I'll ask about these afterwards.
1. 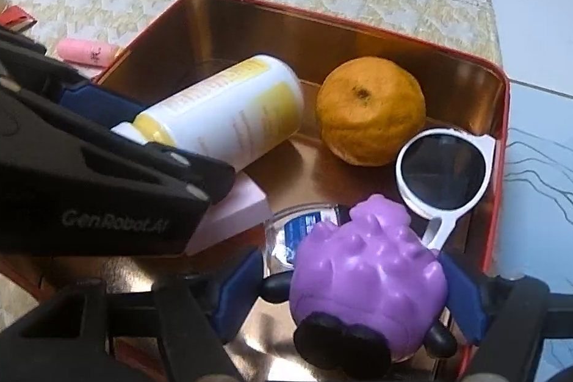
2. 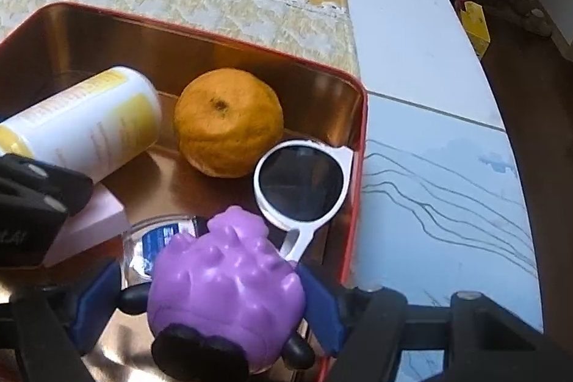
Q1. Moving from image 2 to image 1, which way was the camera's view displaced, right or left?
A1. left

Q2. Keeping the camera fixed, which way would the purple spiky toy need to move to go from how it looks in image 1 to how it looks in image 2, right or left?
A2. left

